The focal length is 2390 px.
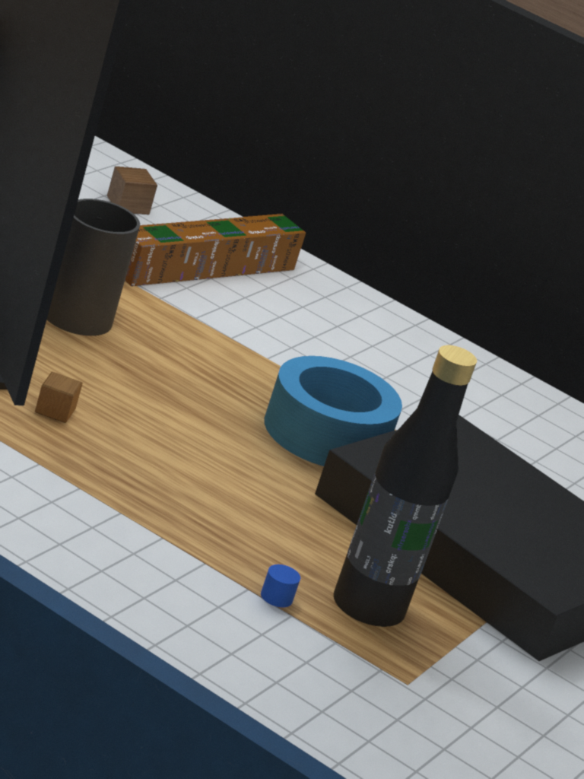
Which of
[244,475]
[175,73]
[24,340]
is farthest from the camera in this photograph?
[175,73]

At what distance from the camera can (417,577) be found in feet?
6.112

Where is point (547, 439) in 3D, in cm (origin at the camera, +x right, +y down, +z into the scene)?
(24.0, 4.7, 223.3)

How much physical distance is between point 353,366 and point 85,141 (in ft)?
1.655

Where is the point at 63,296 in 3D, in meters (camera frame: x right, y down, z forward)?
(-0.205, -0.084, 2.139)

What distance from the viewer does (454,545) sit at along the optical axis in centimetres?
192.7

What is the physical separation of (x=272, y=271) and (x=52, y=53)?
637 millimetres

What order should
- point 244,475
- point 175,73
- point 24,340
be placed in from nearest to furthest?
point 24,340 < point 244,475 < point 175,73

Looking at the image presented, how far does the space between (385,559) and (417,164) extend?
2.565 feet

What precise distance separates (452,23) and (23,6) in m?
0.722

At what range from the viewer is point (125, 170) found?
7.908 feet

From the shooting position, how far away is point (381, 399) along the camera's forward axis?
6.902ft

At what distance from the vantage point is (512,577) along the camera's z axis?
1.901 meters

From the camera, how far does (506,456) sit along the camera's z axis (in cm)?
207.7

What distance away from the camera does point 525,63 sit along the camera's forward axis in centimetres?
242.7

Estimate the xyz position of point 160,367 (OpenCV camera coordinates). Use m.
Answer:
(-0.118, -0.020, 2.142)

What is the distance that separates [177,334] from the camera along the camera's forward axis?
86.89 inches

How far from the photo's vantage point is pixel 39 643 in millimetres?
1563

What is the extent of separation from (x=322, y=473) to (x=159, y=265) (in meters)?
0.357

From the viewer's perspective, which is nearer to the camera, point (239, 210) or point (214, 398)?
point (214, 398)

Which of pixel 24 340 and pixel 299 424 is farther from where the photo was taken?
pixel 299 424

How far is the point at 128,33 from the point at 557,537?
96.8 cm

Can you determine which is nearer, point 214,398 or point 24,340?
point 24,340
